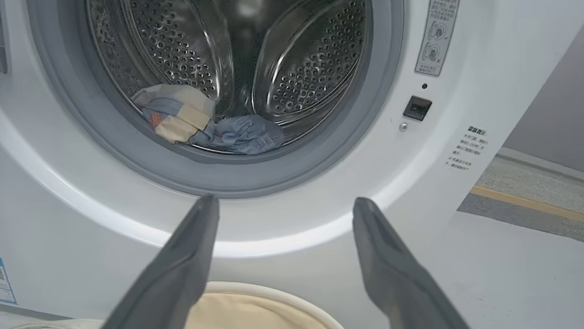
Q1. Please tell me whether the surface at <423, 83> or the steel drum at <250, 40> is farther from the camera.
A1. steel drum at <250, 40>

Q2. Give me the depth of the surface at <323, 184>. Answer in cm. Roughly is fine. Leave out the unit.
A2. 38

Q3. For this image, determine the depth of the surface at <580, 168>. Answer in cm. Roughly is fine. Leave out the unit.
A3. 140

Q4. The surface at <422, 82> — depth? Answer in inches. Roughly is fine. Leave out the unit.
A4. 12

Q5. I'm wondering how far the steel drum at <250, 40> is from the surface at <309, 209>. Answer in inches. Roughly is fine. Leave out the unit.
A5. 14

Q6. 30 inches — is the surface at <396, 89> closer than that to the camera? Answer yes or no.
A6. yes

